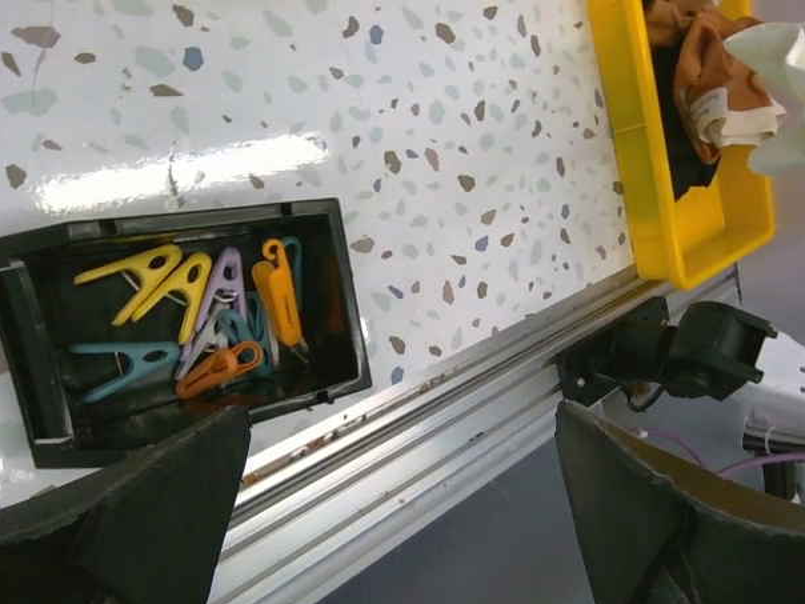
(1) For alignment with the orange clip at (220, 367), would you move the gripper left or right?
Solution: Left
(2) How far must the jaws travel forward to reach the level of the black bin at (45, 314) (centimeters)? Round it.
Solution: About 10 centimeters
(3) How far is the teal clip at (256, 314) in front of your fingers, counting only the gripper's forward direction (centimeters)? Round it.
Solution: About 16 centimeters
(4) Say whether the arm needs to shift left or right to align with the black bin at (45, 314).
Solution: Left
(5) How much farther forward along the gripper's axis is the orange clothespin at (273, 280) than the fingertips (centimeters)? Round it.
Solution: About 16 centimeters
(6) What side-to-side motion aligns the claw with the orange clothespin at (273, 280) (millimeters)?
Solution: 90 millimeters left
